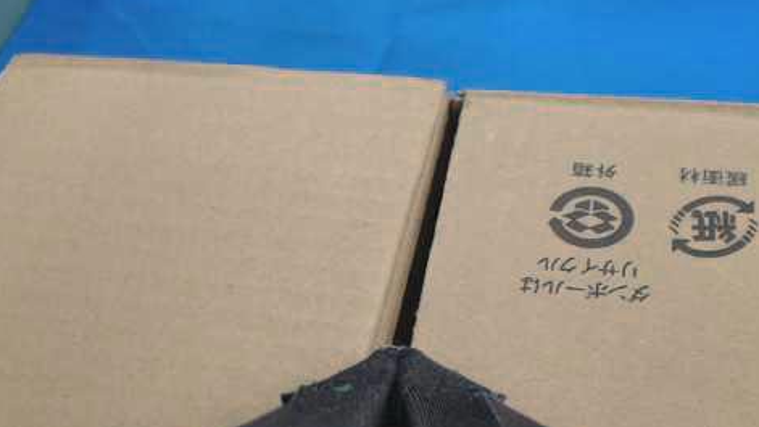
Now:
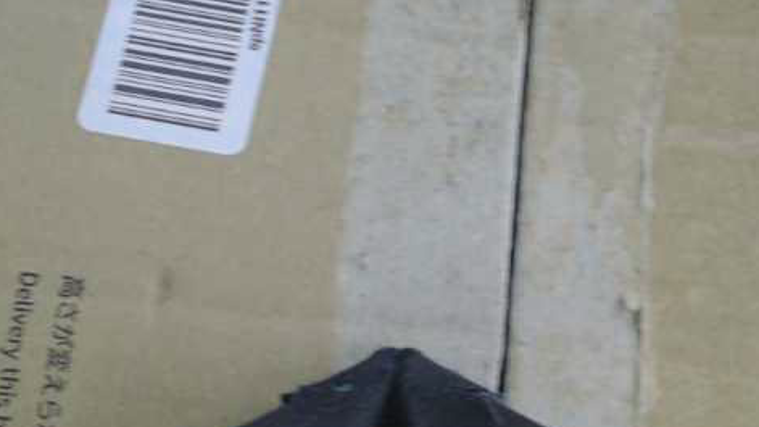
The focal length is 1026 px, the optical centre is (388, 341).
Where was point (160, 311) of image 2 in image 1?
out of view
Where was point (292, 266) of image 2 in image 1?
out of view
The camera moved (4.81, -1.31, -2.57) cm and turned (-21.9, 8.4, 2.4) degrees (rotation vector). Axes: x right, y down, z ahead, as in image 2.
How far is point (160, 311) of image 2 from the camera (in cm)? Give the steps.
Same point in image 1: out of view, so can't triangulate
Depth ≈ 17.2 cm
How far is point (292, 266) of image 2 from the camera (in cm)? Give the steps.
Same point in image 1: out of view, so can't triangulate
Depth ≈ 17.4 cm
